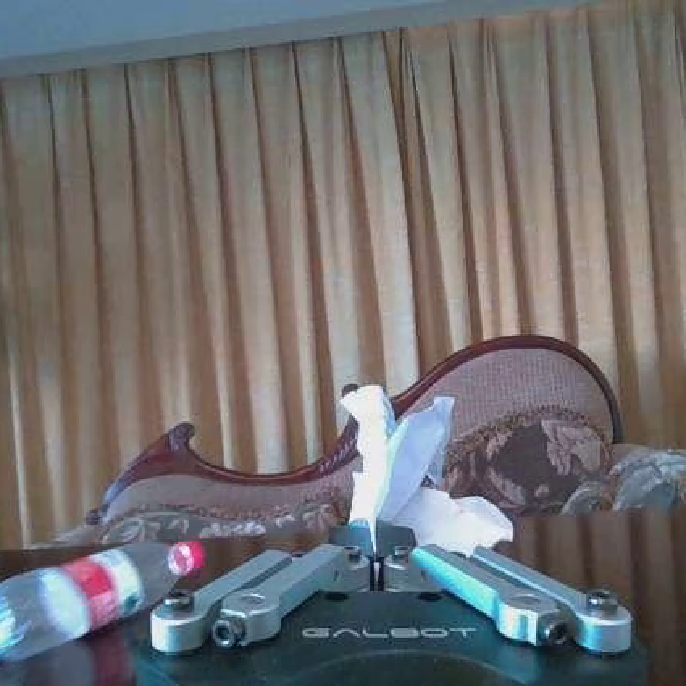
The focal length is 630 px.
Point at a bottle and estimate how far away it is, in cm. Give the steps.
Location: (68, 601)
Endpoints: (75, 560), (101, 626)
Size in pixels = √((101 - 75)² + (626 - 560)²) = 71 px
True size ≈ 6.0 cm
Distance from the camera = focal length · true size / size in pixels = 630 · 6.0 / 71 = 53.2 cm
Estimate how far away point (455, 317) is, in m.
2.524
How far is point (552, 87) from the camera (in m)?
2.485
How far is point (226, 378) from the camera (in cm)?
256.6
